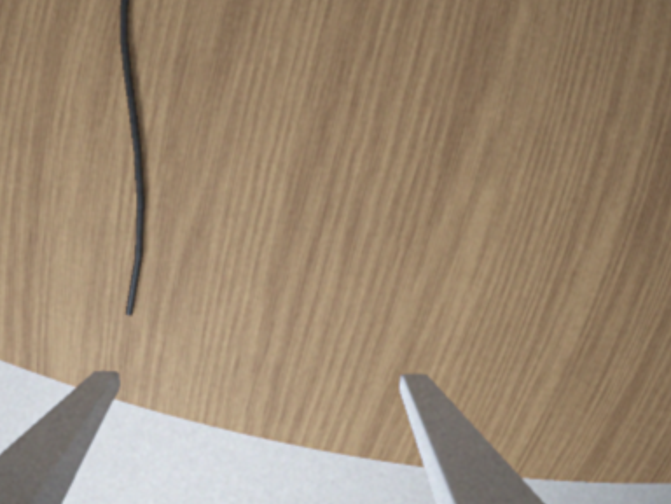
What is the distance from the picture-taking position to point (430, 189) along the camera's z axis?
348 millimetres

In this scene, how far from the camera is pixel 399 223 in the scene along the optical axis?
354mm

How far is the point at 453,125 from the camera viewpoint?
1.100 feet

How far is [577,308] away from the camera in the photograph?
1.252 feet

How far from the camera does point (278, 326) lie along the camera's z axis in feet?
1.222

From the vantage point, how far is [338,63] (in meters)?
0.320

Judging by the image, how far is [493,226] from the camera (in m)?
0.358

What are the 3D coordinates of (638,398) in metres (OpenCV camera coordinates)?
(0.280, 0.136, 0.414)

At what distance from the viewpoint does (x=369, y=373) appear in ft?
1.272

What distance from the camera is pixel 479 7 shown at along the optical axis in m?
0.312
